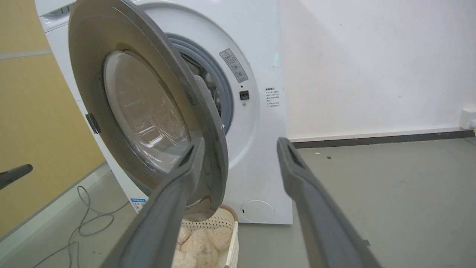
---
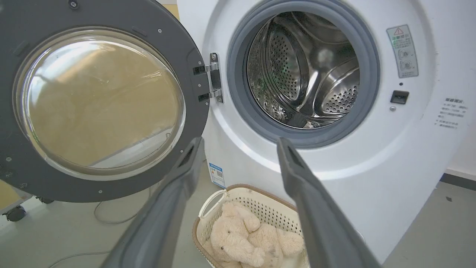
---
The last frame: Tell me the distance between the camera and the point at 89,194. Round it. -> 40 cm.
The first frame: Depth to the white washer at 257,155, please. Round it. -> 50 cm.
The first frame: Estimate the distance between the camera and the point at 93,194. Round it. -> 101 cm.
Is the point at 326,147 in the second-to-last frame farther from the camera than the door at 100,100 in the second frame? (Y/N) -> Y.
